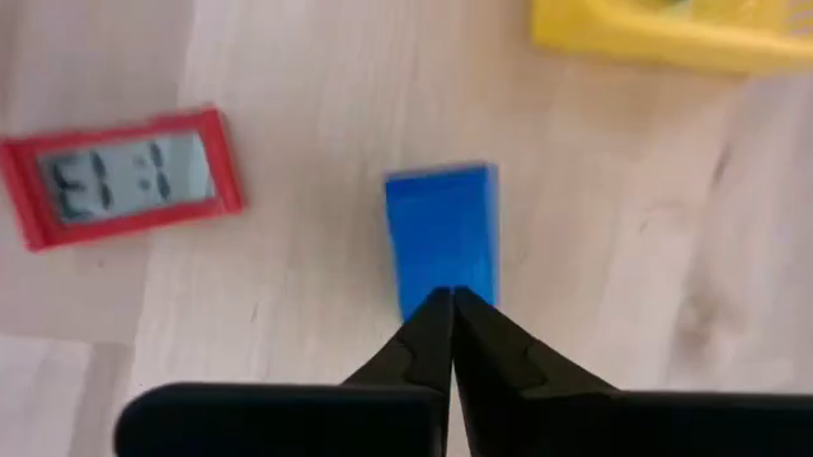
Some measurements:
**Question:** Work out how far the small blue block seen at column 438, row 229 is from the grey display seen at column 120, row 178. Measure in millimetres. Answer in a sentence.
**Answer:** It comes to 104 mm.

**Question:** Find the true width of the grey display seen at column 120, row 178. Measure in millimetres. Tell me briefly.
**Answer:** Looks like 22 mm.

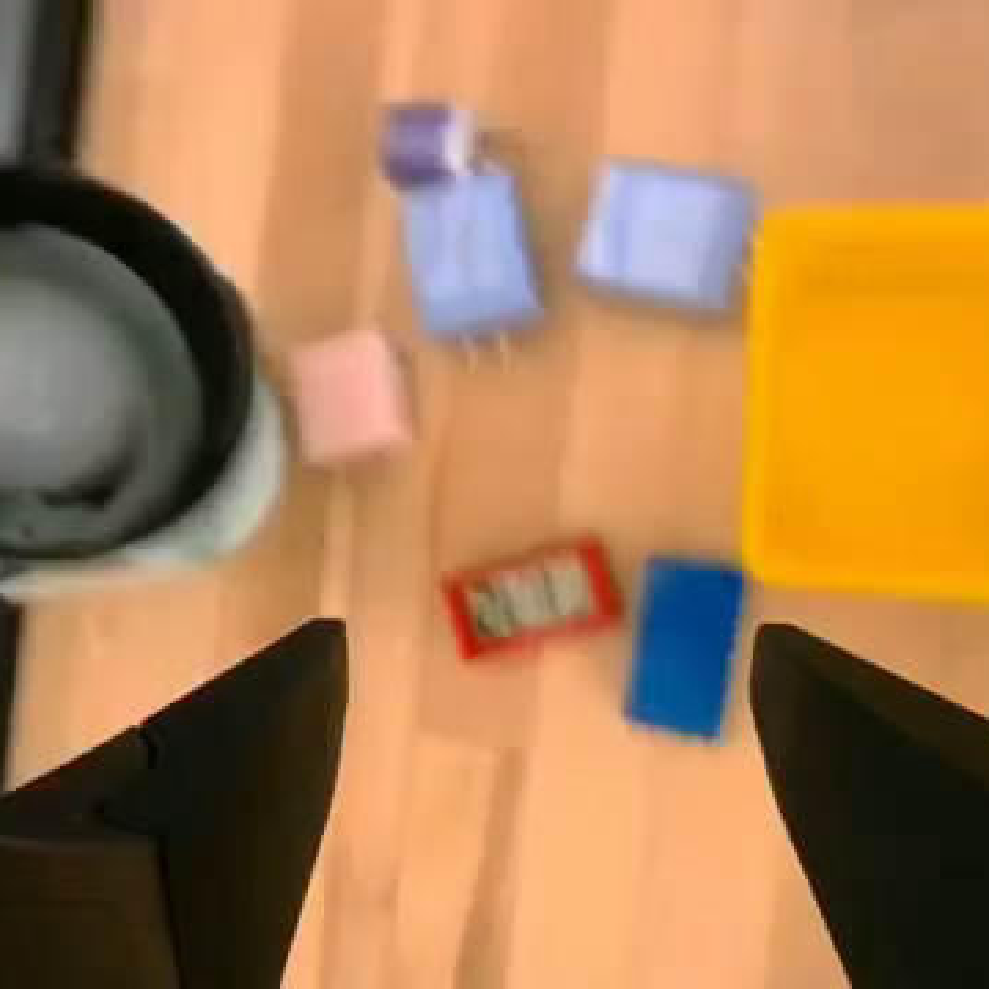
**Question:** Work out how far the blue block seen at column 690, row 646 is from the pinkish white block seen at column 350, row 394. Measure in millimetres. Answer in a sentence.
**Answer:** It comes to 157 mm.

**Question:** Find the true width of the pinkish white block seen at column 350, row 394. Measure in millimetres. Tell me briefly.
**Answer:** Looks like 46 mm.

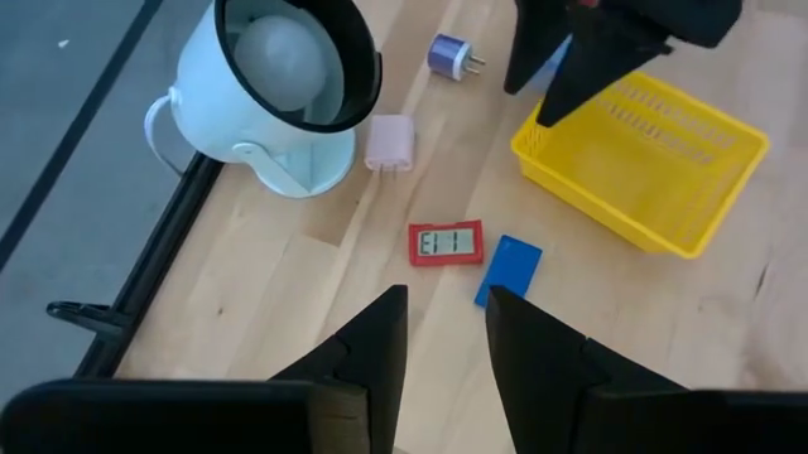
**Question:** Work out how far the pinkish white block seen at column 389, row 143 is from the blue block seen at column 509, row 267. Measure in millimetres. Answer in a sentence.
**Answer:** It comes to 150 mm.

